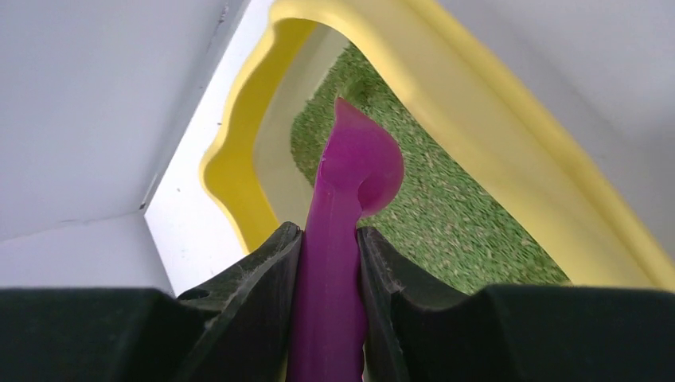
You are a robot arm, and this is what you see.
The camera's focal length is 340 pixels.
In terms of distance from the camera, does the point at x=641, y=203 exceed the point at x=111, y=142? Answer yes or no.

no

When you look at this picture and think about how far things are from the camera, which would you say is nearer, the point at x=224, y=146 or the point at x=25, y=202?

Looks like the point at x=224, y=146.

Is the point at x=532, y=327 less than 7 cm away from where the picture was taken? Answer yes or no.

yes

Range to the point at x=470, y=53? Give it in centimetres.

Approximately 21 cm.

Is the point at x=567, y=342 less than 2 cm away from where the picture was taken? Answer yes or no.

no

Find the distance between the point at x=532, y=327 and the point at x=470, y=53. Give it in centimetres.

roughly 22 cm

